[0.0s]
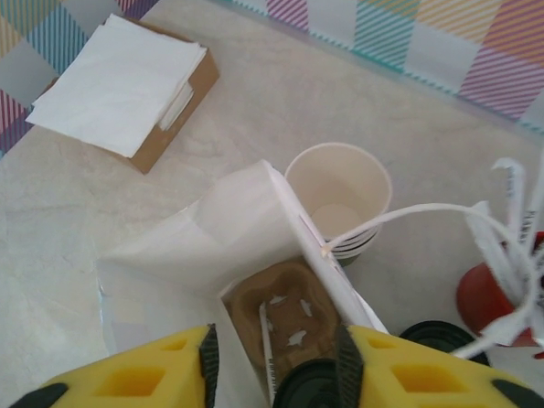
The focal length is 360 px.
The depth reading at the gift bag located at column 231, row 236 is 26.5 cm.
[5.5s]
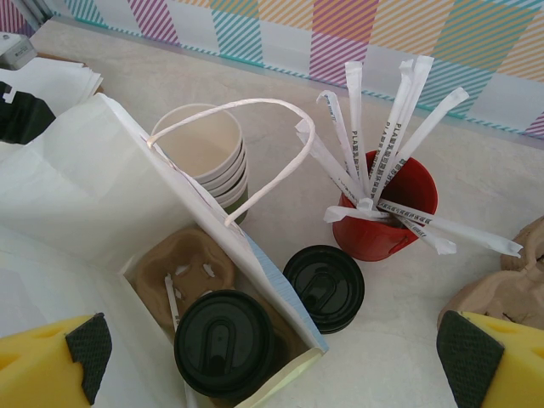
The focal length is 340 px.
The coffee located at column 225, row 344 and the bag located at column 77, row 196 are 17.1 cm apart.
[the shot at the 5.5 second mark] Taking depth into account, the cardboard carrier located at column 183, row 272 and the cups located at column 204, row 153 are 16.7 cm apart.
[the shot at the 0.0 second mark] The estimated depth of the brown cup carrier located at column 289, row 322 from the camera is 42.4 cm.
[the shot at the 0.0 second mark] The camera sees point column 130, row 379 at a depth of 7.0 cm.
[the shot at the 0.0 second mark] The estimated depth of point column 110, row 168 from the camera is 55.4 cm.
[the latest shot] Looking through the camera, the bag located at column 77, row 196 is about 25.8 cm away.
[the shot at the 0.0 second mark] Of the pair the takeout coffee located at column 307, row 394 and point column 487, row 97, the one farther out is point column 487, row 97.
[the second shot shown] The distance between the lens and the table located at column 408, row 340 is 38.8 cm.
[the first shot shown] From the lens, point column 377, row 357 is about 7.0 cm away.
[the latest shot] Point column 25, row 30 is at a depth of 71.1 cm.
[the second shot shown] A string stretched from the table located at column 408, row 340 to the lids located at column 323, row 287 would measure 12.2 cm.
